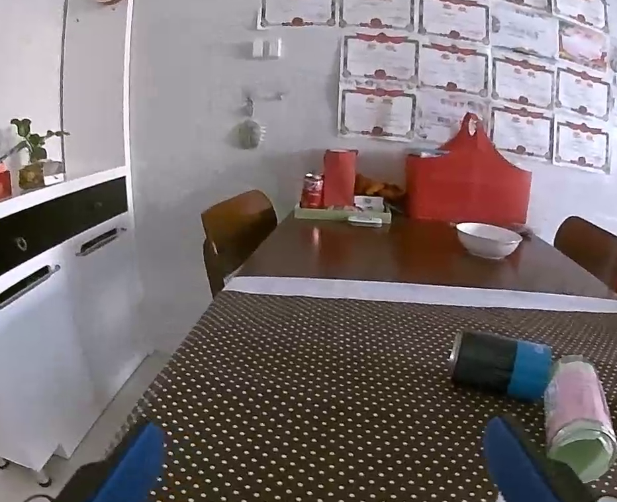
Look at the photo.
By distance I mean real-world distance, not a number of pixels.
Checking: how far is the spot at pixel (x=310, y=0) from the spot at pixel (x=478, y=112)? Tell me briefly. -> Approximately 0.74 meters.
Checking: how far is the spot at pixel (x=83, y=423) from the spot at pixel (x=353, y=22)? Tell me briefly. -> Approximately 1.76 meters.
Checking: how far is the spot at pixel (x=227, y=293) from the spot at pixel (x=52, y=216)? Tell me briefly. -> Approximately 0.80 meters.
